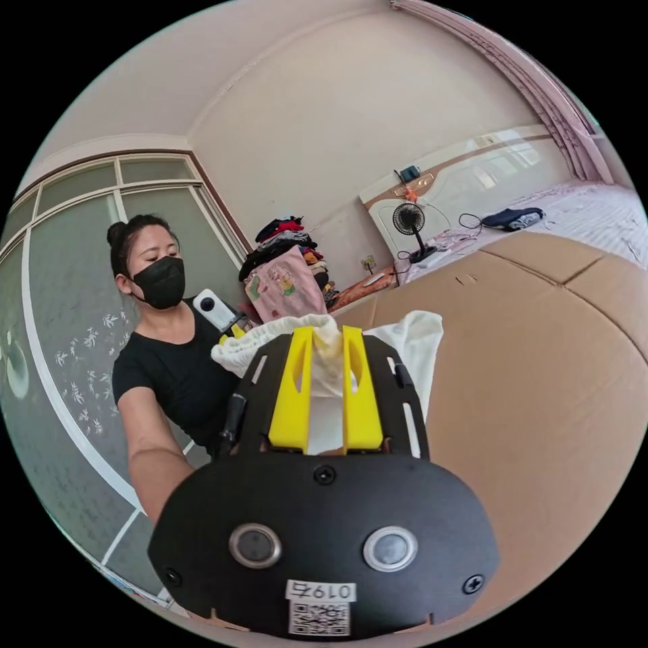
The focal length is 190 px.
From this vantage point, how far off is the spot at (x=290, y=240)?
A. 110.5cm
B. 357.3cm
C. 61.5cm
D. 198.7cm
D.
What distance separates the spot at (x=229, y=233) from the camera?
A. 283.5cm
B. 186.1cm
A.
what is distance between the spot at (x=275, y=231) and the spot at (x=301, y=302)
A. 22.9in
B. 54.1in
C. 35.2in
C.
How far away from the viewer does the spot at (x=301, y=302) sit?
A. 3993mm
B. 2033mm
B.
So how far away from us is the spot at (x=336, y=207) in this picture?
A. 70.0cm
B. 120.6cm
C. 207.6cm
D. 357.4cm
C.
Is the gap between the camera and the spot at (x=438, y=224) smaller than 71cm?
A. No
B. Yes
A.
